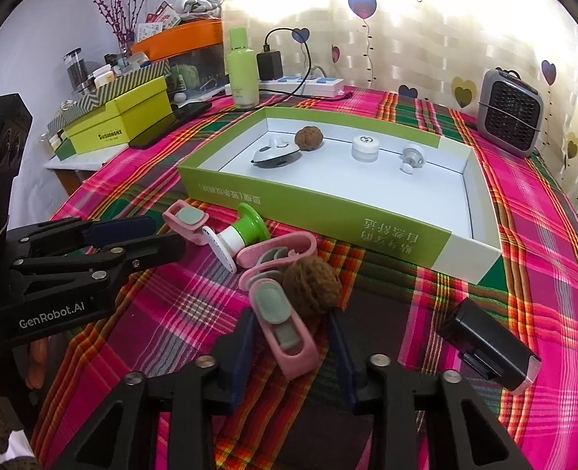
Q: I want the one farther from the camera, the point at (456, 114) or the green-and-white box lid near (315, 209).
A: point at (456, 114)
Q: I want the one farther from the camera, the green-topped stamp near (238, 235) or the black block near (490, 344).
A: green-topped stamp
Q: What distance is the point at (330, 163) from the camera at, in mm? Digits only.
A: 227
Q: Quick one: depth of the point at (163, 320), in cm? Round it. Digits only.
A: 13
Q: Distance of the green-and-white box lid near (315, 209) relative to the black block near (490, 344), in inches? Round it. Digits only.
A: 5
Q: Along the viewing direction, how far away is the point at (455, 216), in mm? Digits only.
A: 167
